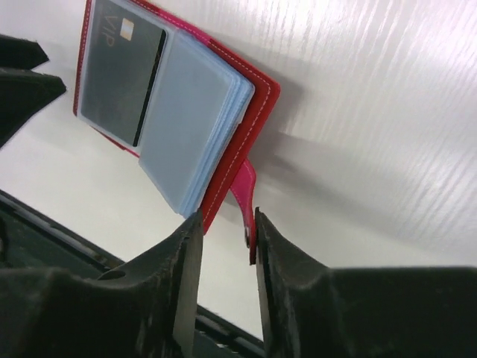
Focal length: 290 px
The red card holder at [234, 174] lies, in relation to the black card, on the right side of it in the image.
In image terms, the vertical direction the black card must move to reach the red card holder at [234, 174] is down.
